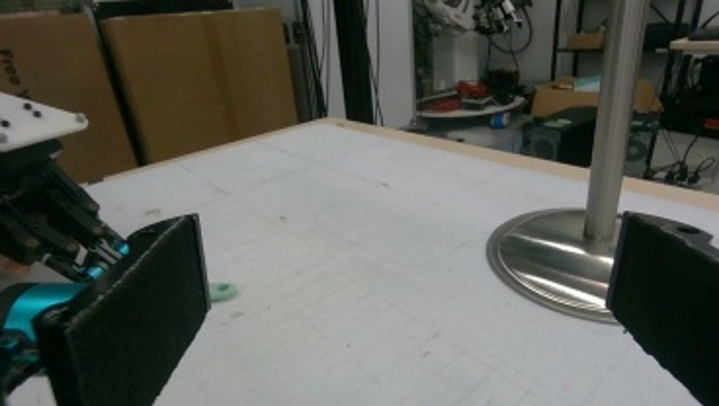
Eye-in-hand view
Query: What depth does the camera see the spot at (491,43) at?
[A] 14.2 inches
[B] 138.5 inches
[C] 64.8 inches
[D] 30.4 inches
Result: B
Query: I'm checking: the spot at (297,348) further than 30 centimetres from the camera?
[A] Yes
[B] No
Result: B
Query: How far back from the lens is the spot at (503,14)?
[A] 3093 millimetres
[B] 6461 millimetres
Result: A
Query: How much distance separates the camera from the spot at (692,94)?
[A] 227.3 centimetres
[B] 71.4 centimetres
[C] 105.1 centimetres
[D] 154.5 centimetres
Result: A
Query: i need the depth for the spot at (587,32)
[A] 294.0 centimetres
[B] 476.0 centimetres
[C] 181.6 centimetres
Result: A
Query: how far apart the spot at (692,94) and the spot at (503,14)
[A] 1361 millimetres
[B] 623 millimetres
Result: A
